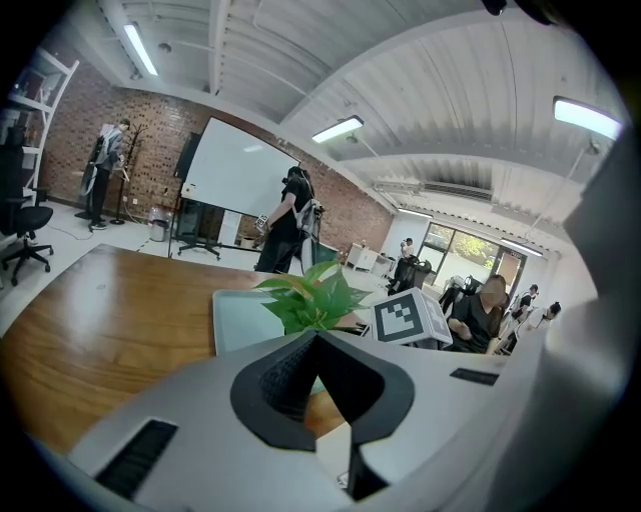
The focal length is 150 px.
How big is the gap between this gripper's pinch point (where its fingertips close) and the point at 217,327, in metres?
0.303

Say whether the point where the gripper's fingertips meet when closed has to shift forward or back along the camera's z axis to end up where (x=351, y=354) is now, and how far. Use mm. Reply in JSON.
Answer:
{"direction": "back", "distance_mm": 40}

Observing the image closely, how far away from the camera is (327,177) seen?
381.6cm

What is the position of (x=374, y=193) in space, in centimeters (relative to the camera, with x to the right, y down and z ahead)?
(193.7, -211.4, 492.2)

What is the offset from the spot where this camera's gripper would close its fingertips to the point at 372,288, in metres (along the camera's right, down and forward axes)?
(1.417, 0.877, 3.755)

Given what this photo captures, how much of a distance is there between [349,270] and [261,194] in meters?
3.648

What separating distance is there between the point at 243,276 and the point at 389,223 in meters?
6.483

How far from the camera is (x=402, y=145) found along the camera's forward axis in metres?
2.335

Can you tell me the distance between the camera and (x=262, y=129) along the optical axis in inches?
100.45

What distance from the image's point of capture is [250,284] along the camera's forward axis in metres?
0.530

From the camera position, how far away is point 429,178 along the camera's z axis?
9.852ft

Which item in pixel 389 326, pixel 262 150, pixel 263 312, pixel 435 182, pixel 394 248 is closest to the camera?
pixel 389 326

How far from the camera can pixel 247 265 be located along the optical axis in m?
2.423

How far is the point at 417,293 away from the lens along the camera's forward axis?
0.154m

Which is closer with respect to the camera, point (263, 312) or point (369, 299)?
point (263, 312)

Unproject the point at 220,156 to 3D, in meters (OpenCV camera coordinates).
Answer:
(-1.132, -1.132, 1.400)

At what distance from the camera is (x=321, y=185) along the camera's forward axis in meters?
3.800

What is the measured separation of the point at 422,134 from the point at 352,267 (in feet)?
13.892

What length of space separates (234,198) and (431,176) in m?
4.065

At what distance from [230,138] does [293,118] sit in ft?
6.328

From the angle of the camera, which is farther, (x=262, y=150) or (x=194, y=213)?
(x=194, y=213)

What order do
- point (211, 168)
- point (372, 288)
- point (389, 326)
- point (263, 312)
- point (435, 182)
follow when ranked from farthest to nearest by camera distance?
point (372, 288) > point (435, 182) > point (211, 168) > point (263, 312) > point (389, 326)

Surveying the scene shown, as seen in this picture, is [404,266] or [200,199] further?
[404,266]

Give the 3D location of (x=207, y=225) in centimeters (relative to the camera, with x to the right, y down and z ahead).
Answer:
(-202.9, -52.0, 240.1)

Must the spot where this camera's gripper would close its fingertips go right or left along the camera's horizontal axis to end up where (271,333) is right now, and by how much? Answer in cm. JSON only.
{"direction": "left", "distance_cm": 12.7}

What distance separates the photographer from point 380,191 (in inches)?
179.55

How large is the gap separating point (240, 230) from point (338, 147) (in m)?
3.143
